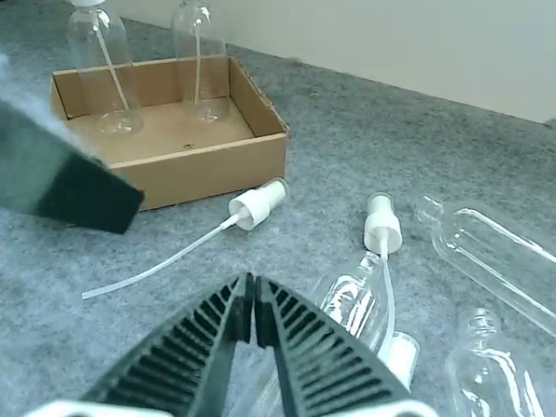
Check which of point (363, 44) and point (482, 166) is farther from the camera.
point (363, 44)

Judging by depth only, is point (318, 54) nearer to the viewer than point (301, 116)? Return a boolean.
false

In this picture, how far from the camera is point (224, 303)? Measure in inches.
4.3 in

What's the depth to point (32, 349)? Measure in inches.
8.4 in

What's the camera depth reading for point (384, 265)? Measure in inches.
9.9 in

Point (301, 116) is how far from point (318, 54)? Measure in inches.
4.6 in

